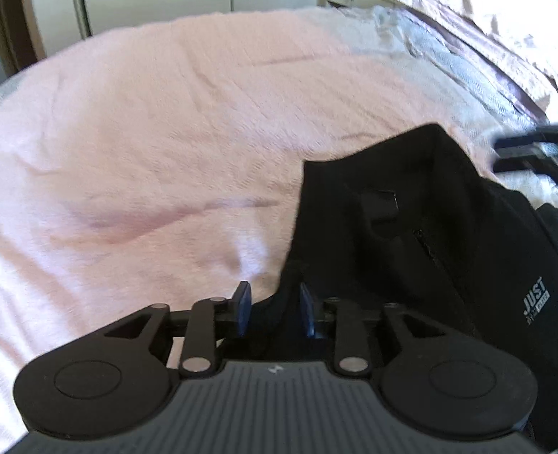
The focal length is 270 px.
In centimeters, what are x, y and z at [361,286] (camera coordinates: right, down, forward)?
(5.9, 4.2, 18.3)

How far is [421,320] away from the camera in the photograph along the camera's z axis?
0.08 m

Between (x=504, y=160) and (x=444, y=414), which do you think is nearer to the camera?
(x=444, y=414)

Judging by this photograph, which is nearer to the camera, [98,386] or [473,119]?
[98,386]

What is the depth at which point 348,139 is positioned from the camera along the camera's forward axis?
0.29 metres

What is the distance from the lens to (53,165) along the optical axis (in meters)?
0.24

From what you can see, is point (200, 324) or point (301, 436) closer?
point (301, 436)

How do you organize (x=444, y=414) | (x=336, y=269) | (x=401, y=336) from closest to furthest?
1. (x=444, y=414)
2. (x=401, y=336)
3. (x=336, y=269)

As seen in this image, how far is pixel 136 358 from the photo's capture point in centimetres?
5.7

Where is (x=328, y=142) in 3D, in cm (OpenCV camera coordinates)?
(5.5, -9.6, 28.8)

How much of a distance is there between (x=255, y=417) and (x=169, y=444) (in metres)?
0.02

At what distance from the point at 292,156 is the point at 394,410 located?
0.834 ft

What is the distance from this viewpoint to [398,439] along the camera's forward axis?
0.04 metres

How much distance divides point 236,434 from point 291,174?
0.24 m

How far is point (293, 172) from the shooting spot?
0.26 m

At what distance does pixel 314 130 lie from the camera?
297 millimetres

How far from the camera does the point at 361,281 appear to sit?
183 mm

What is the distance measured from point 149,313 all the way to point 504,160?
487 mm

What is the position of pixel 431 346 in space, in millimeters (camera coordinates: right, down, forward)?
(43, 33, 60)

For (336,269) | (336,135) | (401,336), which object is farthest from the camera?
(336,135)

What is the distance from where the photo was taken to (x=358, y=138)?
0.979ft

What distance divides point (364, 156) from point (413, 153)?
0.172 feet

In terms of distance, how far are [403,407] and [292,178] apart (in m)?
0.23
